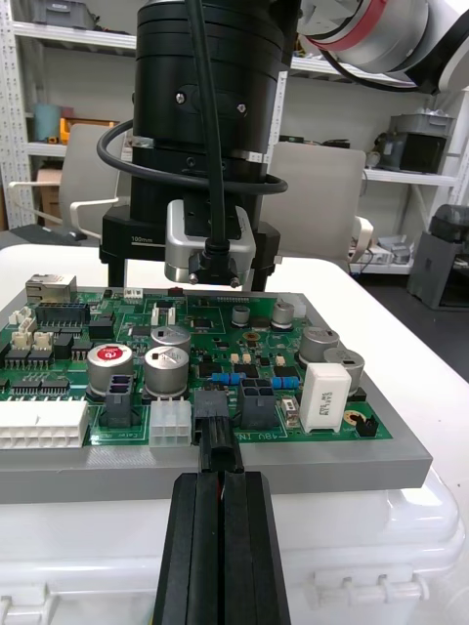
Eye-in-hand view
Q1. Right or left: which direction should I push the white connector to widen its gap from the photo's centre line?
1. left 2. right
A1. 1

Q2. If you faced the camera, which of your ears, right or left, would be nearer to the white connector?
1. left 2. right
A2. 2

